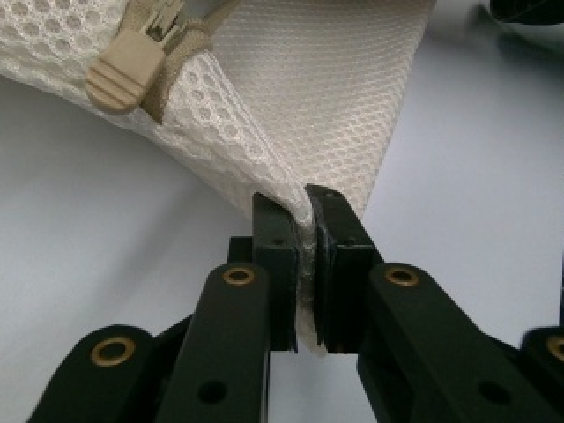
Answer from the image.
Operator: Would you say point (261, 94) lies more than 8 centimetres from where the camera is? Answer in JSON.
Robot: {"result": true}
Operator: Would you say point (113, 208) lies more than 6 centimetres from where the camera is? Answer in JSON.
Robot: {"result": true}
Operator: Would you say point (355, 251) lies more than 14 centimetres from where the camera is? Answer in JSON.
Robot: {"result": false}
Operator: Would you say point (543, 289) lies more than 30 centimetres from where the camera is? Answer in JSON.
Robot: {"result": false}
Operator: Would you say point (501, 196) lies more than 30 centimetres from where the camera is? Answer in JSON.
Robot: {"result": false}
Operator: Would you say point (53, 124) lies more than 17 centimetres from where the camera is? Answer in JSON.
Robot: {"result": false}
